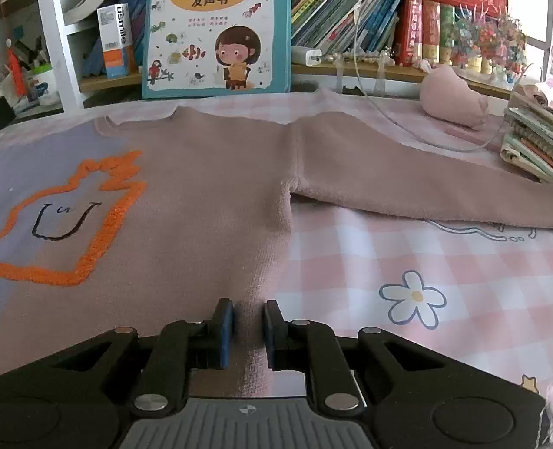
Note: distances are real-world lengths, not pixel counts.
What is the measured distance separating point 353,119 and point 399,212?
5.56 inches

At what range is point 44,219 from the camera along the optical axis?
0.751ft

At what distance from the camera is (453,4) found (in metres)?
0.461

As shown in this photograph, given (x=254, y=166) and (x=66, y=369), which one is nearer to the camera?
(x=66, y=369)

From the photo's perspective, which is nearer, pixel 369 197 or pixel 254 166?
pixel 369 197

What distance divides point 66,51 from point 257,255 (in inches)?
22.19

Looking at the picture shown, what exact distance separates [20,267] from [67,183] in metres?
0.118

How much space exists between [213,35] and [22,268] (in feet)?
1.420

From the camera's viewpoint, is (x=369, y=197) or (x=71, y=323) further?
(x=369, y=197)

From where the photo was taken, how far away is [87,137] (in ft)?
1.163

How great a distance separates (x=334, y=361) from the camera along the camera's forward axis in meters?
0.072

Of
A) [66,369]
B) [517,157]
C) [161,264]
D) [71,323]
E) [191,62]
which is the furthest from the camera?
[191,62]

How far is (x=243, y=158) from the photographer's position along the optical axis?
29.2 cm

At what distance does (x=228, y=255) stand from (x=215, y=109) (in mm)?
300

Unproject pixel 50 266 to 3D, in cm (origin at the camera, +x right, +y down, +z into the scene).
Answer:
(-15.8, 2.9, 18.6)

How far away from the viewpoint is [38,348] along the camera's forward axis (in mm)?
136

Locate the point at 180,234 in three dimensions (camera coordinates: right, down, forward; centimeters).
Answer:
(-6.5, 0.7, 21.3)

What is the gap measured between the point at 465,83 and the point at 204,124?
1.211 ft

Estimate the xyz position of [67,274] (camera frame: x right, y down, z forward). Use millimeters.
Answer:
(-137, 33, 181)

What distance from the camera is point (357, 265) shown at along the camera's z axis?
19.8 centimetres

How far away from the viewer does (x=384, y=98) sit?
47.2cm

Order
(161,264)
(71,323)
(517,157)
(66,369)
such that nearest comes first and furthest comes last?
(66,369), (71,323), (161,264), (517,157)

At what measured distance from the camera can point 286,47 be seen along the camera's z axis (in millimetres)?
444
